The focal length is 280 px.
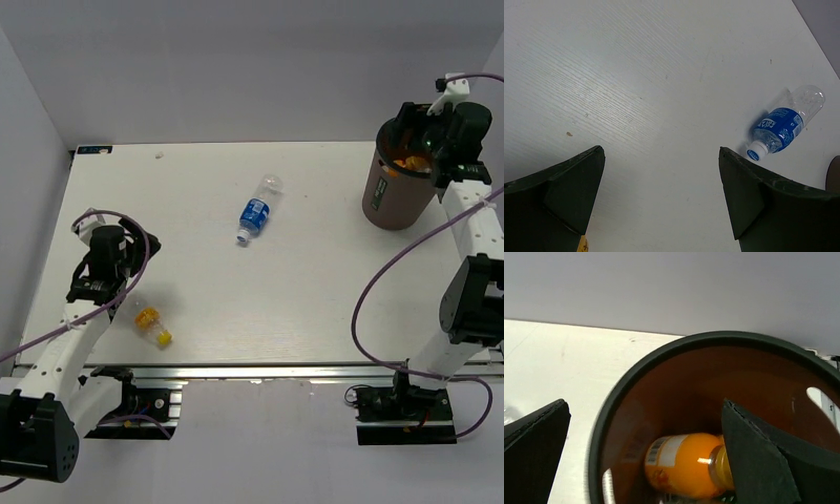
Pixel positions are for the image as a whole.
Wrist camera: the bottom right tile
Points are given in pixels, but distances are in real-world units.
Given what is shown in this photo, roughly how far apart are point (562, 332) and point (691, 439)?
0.388 metres

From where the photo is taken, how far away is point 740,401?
0.267 metres

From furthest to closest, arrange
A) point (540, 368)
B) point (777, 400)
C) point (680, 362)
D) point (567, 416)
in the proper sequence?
point (540, 368) > point (777, 400) > point (680, 362) > point (567, 416)

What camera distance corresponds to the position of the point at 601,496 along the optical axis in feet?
0.582

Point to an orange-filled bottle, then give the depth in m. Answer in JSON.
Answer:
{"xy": [686, 467], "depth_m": 0.252}

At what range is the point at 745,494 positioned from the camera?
0.374ft

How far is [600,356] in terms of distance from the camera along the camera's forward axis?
512 millimetres

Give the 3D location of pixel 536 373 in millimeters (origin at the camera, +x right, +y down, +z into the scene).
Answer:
(-247, -7, 502)

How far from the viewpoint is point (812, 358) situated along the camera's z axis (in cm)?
20.7

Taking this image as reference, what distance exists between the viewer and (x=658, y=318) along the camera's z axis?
1.606ft

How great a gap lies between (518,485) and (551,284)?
43.4 centimetres

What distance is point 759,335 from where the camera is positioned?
0.216 m

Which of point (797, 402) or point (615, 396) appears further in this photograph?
point (797, 402)

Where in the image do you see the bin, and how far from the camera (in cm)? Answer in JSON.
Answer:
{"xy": [729, 338], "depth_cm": 21.6}

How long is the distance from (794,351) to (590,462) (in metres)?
0.162

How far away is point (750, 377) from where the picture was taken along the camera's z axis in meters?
0.244

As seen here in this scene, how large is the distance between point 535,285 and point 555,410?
16.35 inches

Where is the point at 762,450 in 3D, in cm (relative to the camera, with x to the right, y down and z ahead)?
(3.0, 2.4, 9.5)

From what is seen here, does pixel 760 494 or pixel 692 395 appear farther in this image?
pixel 692 395
